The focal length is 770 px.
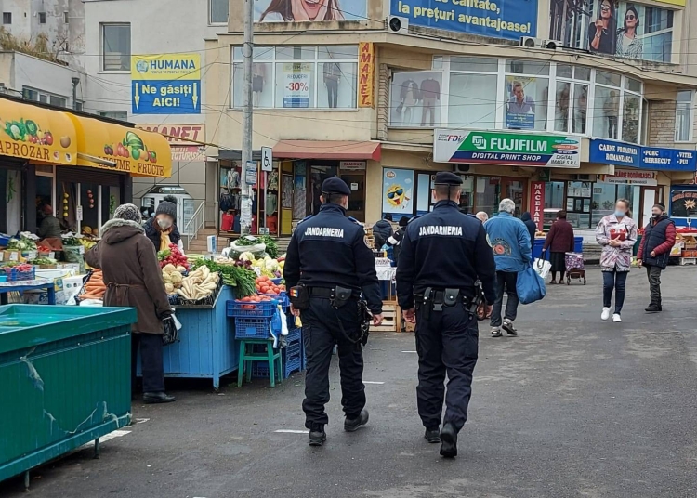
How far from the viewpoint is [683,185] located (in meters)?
32.2

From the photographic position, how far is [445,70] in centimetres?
2675

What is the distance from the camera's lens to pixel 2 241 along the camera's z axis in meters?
13.4

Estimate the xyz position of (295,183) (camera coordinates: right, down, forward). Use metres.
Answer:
(-1.85, -2.27, 26.73)

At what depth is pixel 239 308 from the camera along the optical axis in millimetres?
8203

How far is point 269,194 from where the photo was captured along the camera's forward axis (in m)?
26.5

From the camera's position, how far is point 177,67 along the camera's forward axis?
3212cm

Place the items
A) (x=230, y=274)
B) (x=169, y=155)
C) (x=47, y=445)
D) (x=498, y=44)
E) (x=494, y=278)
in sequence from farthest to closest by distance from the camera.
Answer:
(x=498, y=44) → (x=169, y=155) → (x=230, y=274) → (x=494, y=278) → (x=47, y=445)

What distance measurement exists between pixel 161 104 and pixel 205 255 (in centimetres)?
2399

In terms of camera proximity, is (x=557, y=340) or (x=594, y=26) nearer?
(x=557, y=340)

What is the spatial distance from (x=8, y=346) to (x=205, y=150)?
23714 millimetres

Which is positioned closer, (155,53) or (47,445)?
(47,445)

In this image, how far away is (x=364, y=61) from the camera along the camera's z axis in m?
25.1

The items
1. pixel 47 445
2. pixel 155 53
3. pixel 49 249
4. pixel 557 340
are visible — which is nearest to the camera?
pixel 47 445

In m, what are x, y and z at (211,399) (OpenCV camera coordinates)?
(-1.37, 1.51, 7.75)

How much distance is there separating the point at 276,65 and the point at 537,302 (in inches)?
538

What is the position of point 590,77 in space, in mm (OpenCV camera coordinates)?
(8761, -6205, 27969)

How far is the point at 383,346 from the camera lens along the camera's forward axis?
11.1 metres

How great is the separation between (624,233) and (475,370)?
4.40m

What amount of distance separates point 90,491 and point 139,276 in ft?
9.07

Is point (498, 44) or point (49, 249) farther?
point (498, 44)

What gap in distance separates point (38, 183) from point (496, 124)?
15945 millimetres

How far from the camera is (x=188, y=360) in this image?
26.1 ft
